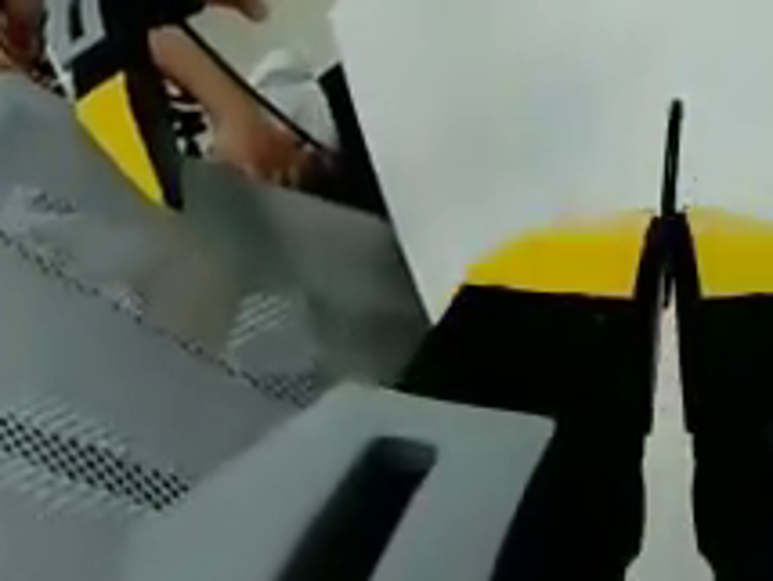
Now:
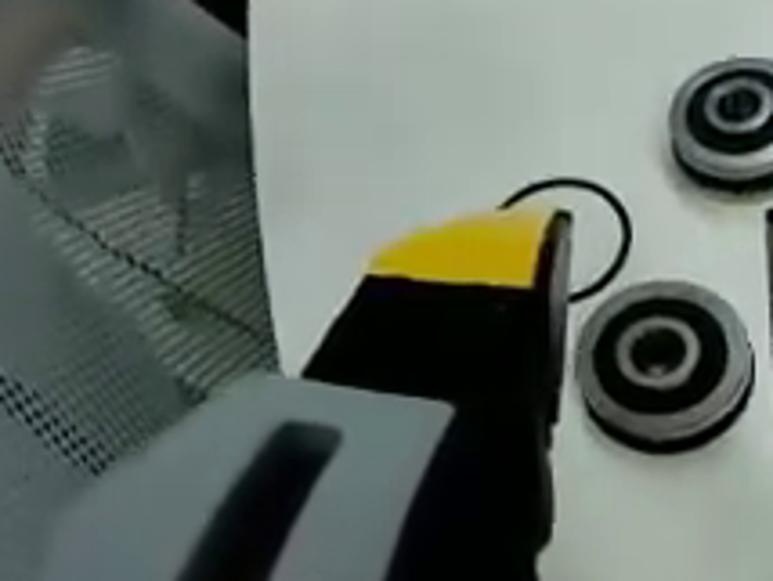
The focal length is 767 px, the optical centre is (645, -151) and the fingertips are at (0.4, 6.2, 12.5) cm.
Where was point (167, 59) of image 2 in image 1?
[325, 263]
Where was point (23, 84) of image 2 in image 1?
[216, 328]
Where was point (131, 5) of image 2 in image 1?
[278, 223]
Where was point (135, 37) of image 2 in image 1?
[291, 254]
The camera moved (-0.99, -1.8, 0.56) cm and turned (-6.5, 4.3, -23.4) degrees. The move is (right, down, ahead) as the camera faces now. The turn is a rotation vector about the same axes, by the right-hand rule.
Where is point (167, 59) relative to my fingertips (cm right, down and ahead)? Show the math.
Same point in image 1: (325, 263)
Lens distortion: too large to triangulate
Estimated depth ≈ 26.1 cm
Right of the camera ≈ -19.5 cm
Down from the camera ≈ 8.6 cm
From the fingertips = (right, down, depth) - fingertips = (-19.5, 8.6, 26.1) - (0.4, 6.2, 12.5) = (-19.9, 2.4, 13.6) cm
Between the fingers? no
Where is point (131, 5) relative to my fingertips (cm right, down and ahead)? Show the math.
Same point in image 1: (278, 223)
Lens distortion: too large to triangulate
Estimated depth ≈ 25.8 cm
Right of the camera ≈ -21.0 cm
Down from the camera ≈ 6.4 cm
From the fingertips = (right, down, depth) - fingertips = (-21.0, 6.4, 25.8) - (0.4, 6.2, 12.5) = (-21.4, 0.2, 13.3) cm
Between the fingers? no
